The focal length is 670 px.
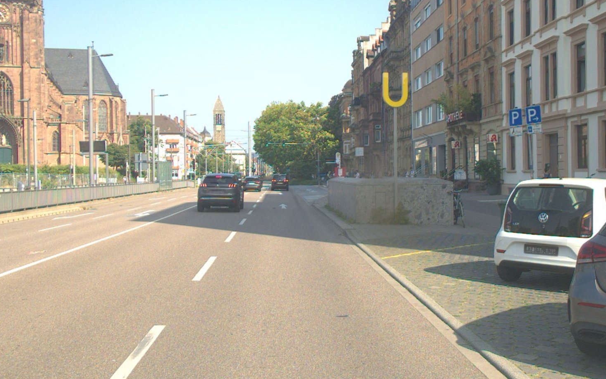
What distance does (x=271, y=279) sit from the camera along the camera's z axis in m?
9.95

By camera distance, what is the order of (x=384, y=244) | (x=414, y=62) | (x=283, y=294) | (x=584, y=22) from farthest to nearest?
(x=414, y=62) → (x=584, y=22) → (x=384, y=244) → (x=283, y=294)

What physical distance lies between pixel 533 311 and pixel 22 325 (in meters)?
5.44

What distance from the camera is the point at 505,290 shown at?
8.88 metres

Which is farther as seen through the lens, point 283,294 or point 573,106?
point 573,106

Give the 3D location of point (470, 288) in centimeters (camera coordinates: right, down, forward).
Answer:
(228, 127, 907)

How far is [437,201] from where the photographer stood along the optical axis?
817 inches

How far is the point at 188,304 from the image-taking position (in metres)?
8.00

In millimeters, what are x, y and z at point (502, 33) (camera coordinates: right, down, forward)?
(11990, -8894, 39795)

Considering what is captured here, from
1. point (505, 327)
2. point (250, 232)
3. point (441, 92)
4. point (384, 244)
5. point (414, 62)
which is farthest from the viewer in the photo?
point (414, 62)

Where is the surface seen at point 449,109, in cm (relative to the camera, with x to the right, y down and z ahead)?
(1057, -557, 4822)

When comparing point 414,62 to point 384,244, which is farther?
point 414,62

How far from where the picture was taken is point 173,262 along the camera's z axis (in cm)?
1184

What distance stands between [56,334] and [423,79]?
57221mm

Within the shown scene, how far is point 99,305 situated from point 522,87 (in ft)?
108

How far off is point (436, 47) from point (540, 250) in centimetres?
4907

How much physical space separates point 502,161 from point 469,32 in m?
11.0

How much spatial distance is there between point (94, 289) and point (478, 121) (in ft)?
126

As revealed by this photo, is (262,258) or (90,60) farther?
(90,60)

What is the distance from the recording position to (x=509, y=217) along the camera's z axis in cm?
968

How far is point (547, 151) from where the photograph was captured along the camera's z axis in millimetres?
33786

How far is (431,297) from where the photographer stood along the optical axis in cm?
842

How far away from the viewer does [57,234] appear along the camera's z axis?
18.7m
